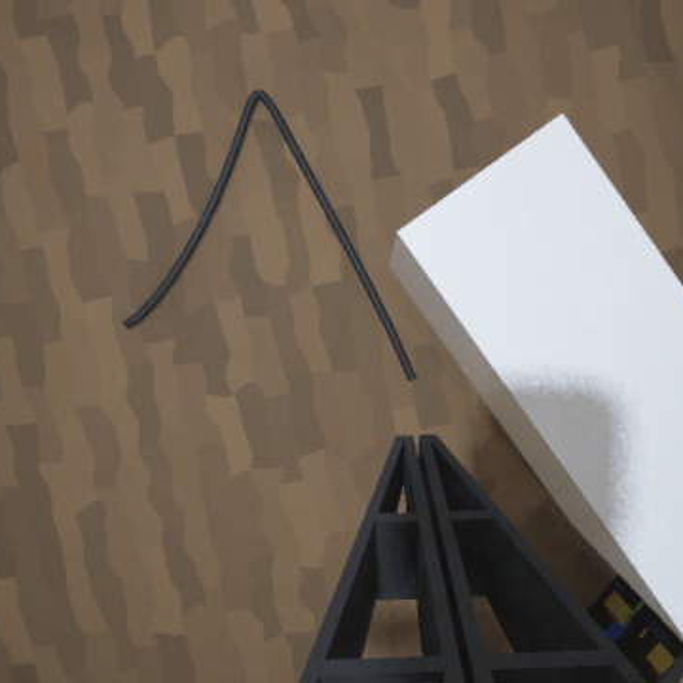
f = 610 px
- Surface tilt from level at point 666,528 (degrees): 0
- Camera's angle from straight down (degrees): 4
